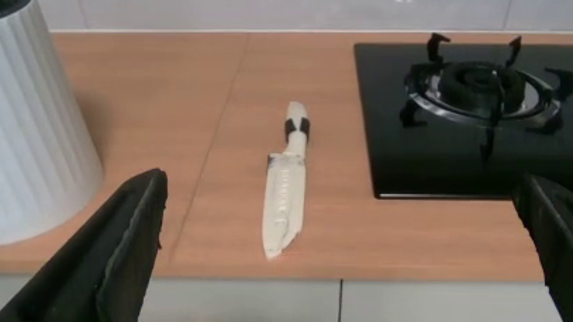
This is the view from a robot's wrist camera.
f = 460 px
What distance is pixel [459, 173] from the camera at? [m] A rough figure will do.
0.50 meters or so.
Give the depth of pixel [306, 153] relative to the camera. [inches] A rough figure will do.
Maybe 21 inches.
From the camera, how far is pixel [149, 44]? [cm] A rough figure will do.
Maybe 79 centimeters.
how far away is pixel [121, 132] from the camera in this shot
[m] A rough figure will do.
Somewhere near 0.58 meters.
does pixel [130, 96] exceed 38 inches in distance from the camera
nope
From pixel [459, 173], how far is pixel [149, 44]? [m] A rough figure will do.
I get 0.55 meters.
